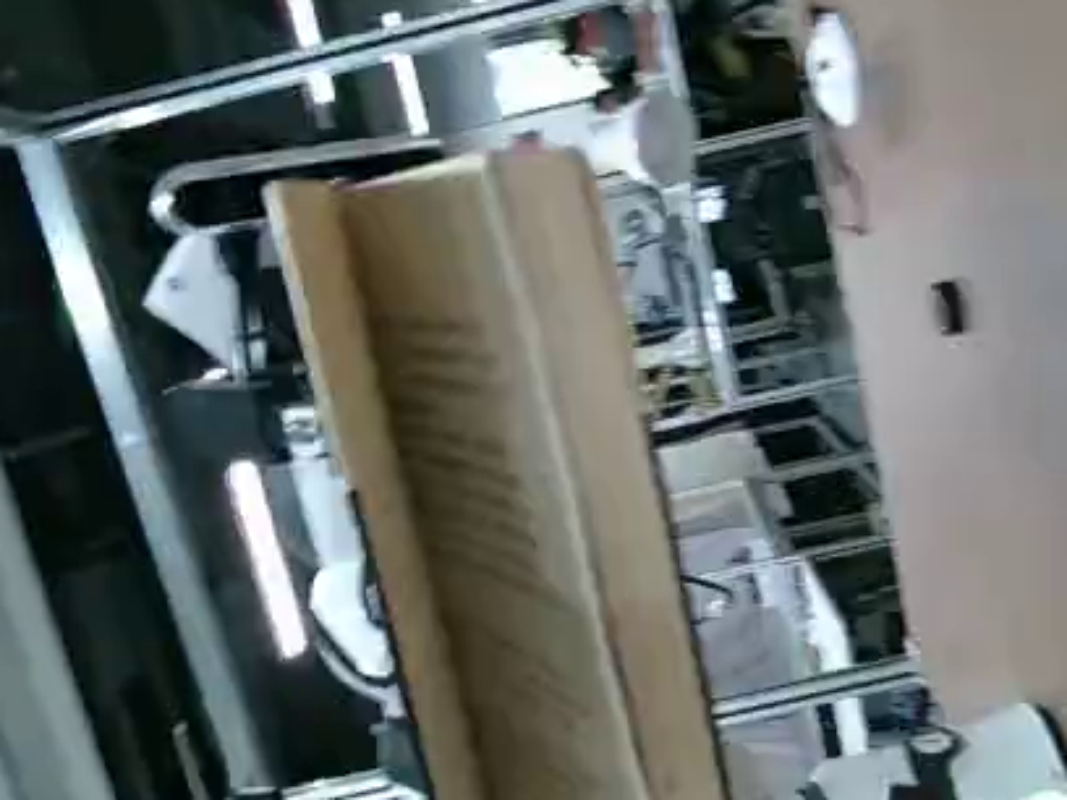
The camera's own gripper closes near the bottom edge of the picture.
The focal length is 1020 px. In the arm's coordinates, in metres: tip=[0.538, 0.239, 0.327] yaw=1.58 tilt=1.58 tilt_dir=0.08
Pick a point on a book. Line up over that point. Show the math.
Book: pixel (453, 288)
Where the gripper would land: right of the picture
Gap right in the picture ≈ -0.079 m
Gap up in the picture ≈ -0.096 m
Picture right, in the arm's axes = (cos(yaw), sin(yaw)) = (cos(1.58), sin(1.58)) = (-0.009, 1.000)
Picture up, in the arm's axes = (-sin(yaw), cos(yaw)) = (-1.000, -0.009)
Move = gap right × picture right + gap up × picture up = -0.079 × (-0.009, 1.000) + (-0.096) × (-1.000, -0.009) = (0.097, -0.078) m
New position = tip + move = (0.538, 0.239) + (0.097, -0.078) = (0.635, 0.161) m
Length of the move = √(0.097² + (-0.078)²) = 0.124 m
Lined up before the move (within 0.02 m)? 0.124 ≥ 0.02, so no
